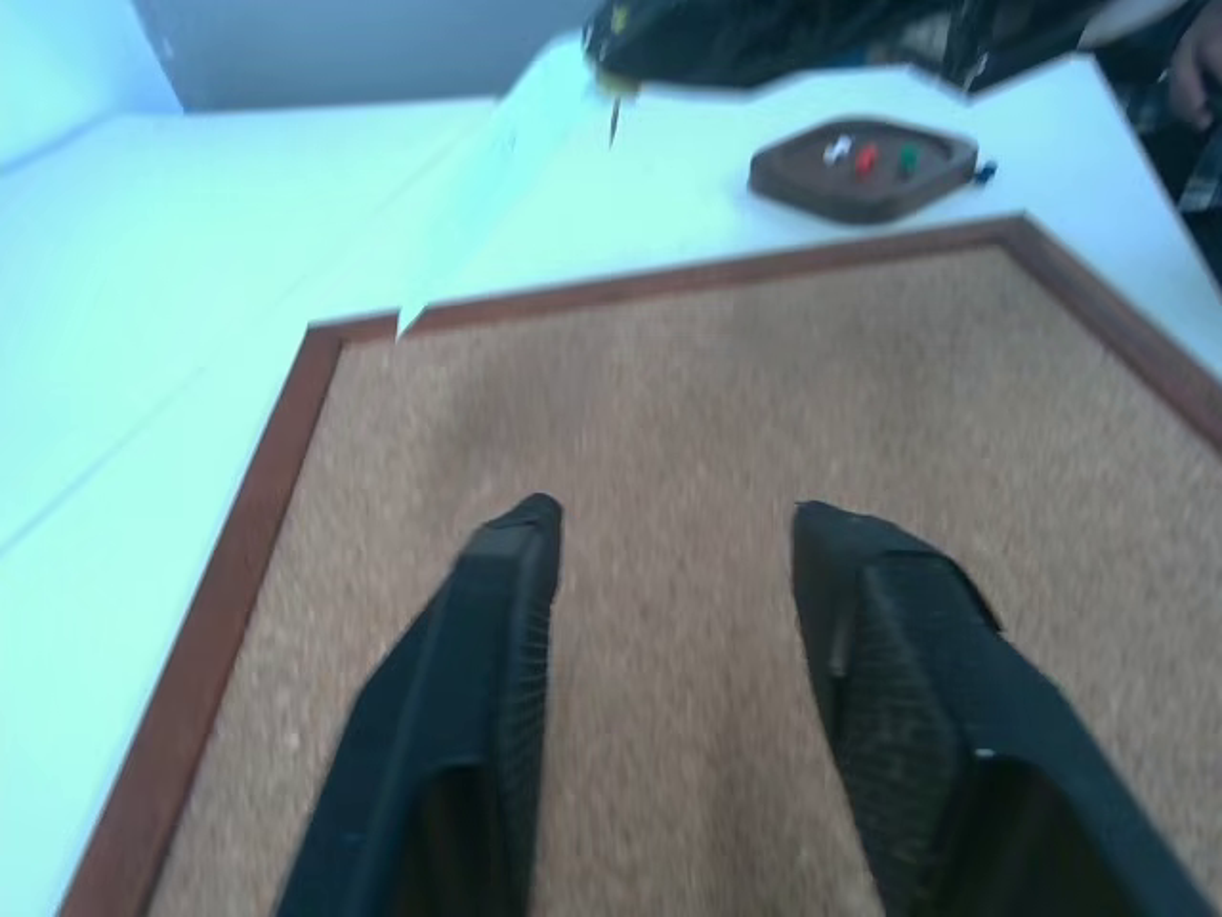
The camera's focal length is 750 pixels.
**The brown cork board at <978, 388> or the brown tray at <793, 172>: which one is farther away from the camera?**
The brown tray

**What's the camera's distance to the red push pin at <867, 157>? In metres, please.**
~0.357 m

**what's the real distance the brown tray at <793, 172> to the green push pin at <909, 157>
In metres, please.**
~0.054 m

